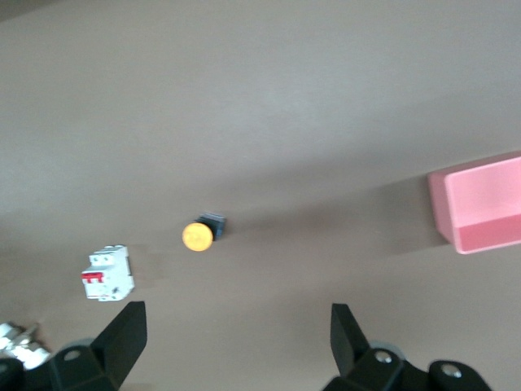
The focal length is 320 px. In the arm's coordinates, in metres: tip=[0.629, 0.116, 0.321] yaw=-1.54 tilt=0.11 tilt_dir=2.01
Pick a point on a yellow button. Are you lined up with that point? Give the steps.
Yellow button: at (198, 237)
Where the gripper would land: (274, 201)
Gap right in the image: about -0.099 m
Gap up in the image: about -0.035 m
Image right, in the arm's axes = (cos(yaw), sin(yaw)) = (cos(-1.54), sin(-1.54)) = (0.031, -1.000)
Image up, in the arm's axes = (-sin(yaw), cos(yaw)) = (1.000, 0.031)
Move = gap right * image right + gap up * image up = -0.099 * (0.031, -1.000) + (-0.035) * (1.000, 0.031) = (-0.038, 0.098) m
Target = tip + move = (0.629, 0.116) + (-0.038, 0.098) = (0.591, 0.214) m
Length of the move = sqrt((-0.038)^2 + 0.098^2) = 0.105 m
Lined up (within 0.02 m)? 0.105 >= 0.02, so no
